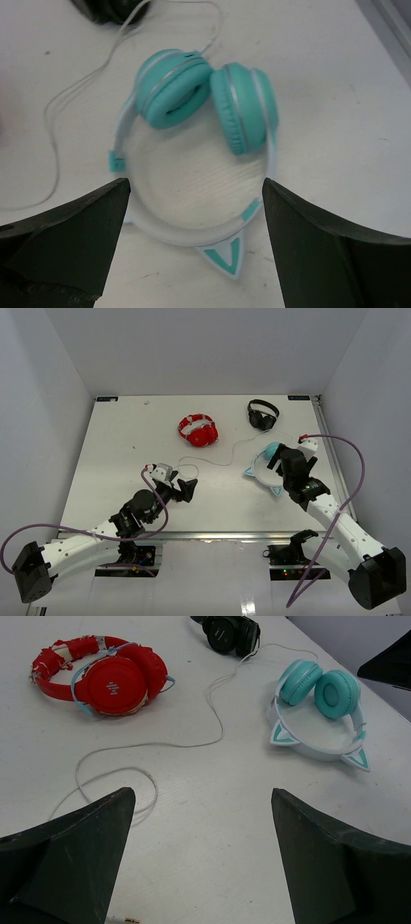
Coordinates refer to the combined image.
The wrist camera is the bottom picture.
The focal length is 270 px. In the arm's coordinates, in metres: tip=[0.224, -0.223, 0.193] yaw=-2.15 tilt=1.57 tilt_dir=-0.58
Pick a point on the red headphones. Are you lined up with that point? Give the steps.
Red headphones: at (115, 683)
Spot straight below the gripper: (165, 881)
Offset right in the picture ≈ -0.101 m
Offset up in the picture ≈ 0.227 m
Picture right, in the arm's axes = (cos(yaw), sin(yaw)) = (cos(-2.15), sin(-2.15)) = (-0.547, -0.837)
Picture up, in the arm's axes = (-sin(yaw), cos(yaw)) = (0.837, -0.547)
Move = offset right × picture right + offset up × picture up = -0.101 × (-0.547, -0.837) + 0.227 × (0.837, -0.547) = (0.245, -0.040) m
Goal = tip + move = (0.224, -0.223) + (0.245, -0.040) = (0.469, -0.263) m
Length of the move = √(0.245² + (-0.040)²) = 0.248 m
Lined up (within 0.02 m)? 0.248 ≥ 0.02, so no
